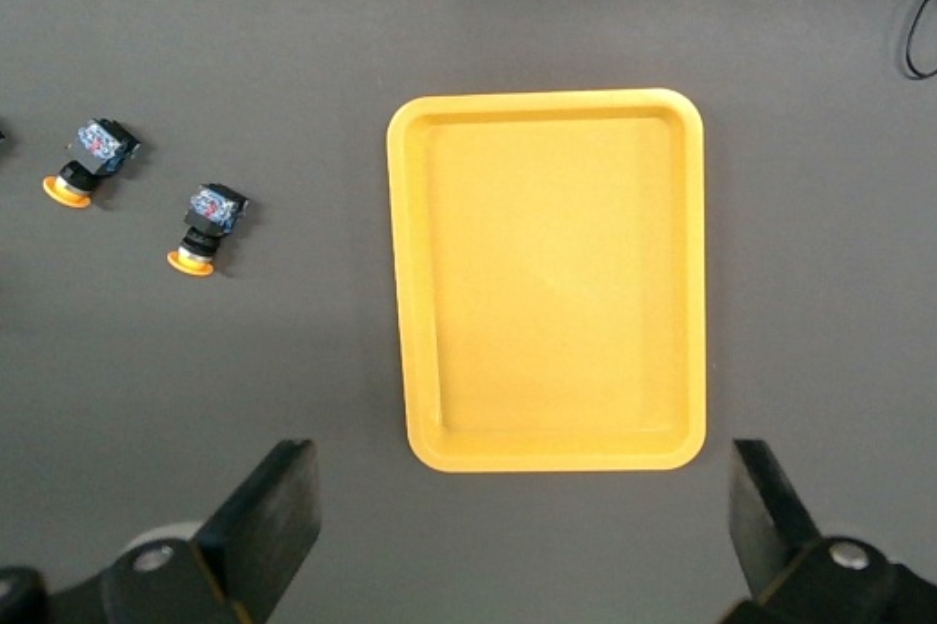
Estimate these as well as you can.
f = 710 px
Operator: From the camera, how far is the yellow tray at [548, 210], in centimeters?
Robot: The range from the camera to the yellow tray at [548, 210] is 62.2 cm.
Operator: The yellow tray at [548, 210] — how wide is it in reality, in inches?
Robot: The physical width of the yellow tray at [548, 210] comes out to 10.4 in.
